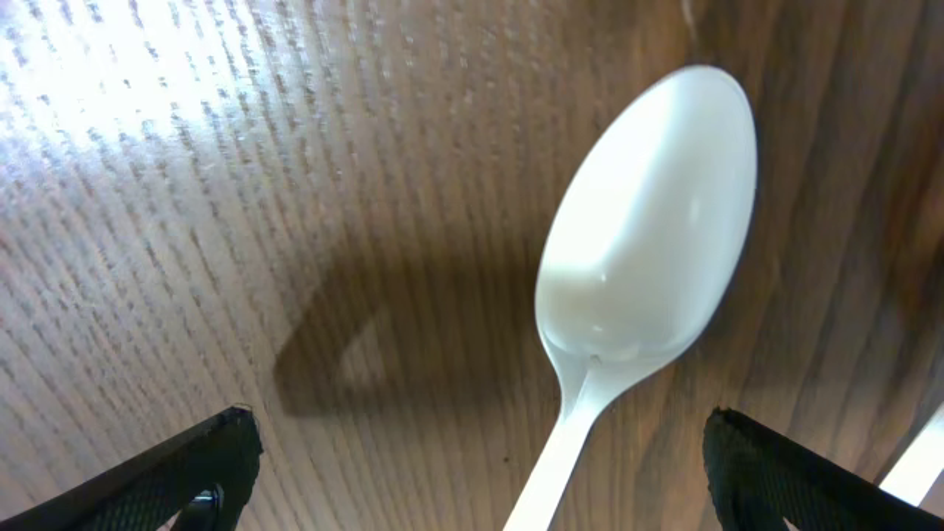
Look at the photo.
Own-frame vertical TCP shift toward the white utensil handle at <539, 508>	down
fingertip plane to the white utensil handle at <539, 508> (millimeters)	12
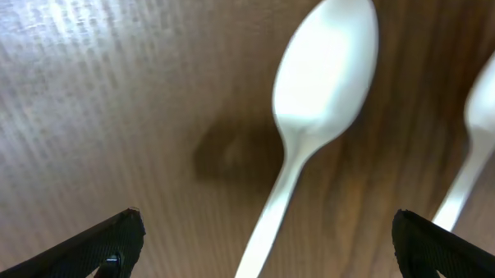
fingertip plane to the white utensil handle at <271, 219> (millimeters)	30
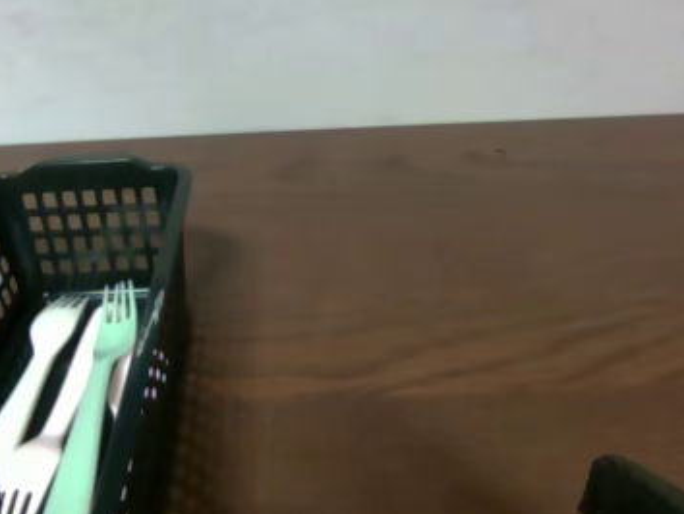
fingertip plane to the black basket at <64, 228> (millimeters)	266
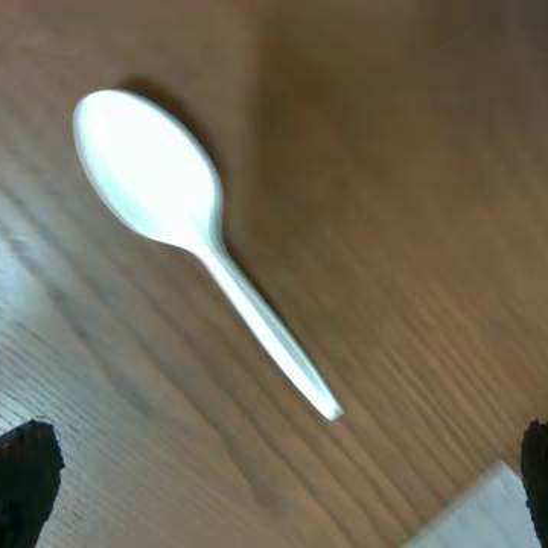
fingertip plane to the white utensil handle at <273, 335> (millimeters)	113
